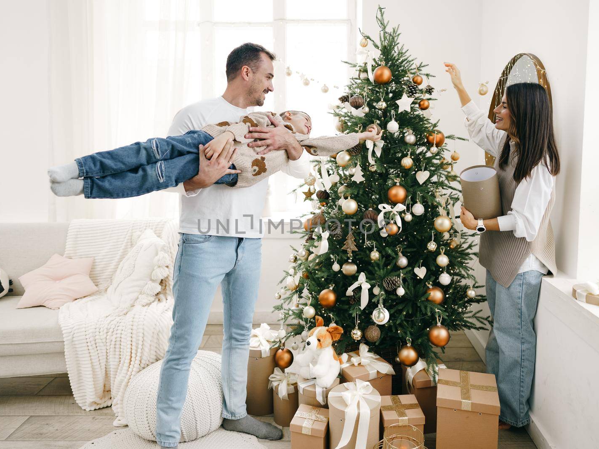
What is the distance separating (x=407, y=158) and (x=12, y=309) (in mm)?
2239

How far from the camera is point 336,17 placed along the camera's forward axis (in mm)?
3524

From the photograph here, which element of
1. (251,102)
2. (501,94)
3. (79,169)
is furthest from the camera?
(501,94)

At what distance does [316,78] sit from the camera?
3530 mm

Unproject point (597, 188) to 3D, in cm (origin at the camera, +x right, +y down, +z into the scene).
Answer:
(115, -14, 172)

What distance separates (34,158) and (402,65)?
2.79m

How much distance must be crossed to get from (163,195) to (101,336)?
128 cm

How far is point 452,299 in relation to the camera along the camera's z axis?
2.10m

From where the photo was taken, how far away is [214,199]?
5.32 feet

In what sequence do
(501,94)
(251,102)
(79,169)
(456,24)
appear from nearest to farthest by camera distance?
(79,169) → (251,102) → (501,94) → (456,24)

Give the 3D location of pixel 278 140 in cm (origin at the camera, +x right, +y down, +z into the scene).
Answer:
(-8, -31, 166)

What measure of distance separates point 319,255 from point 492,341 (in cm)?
92

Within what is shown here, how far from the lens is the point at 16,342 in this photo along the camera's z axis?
2171 mm

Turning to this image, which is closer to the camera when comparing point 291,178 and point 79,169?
point 79,169

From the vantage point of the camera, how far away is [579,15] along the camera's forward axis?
1733mm

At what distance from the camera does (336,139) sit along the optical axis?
1730mm

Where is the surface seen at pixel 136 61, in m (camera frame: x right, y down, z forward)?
(-1.18, -1.18, 3.18)

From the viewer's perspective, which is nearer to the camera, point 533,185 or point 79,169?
point 79,169

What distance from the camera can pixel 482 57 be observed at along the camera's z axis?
3.09 meters

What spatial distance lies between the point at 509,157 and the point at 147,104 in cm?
248

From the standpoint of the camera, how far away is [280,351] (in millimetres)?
2085

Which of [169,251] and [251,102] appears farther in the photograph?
[169,251]

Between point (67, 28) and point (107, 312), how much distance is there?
2.16m
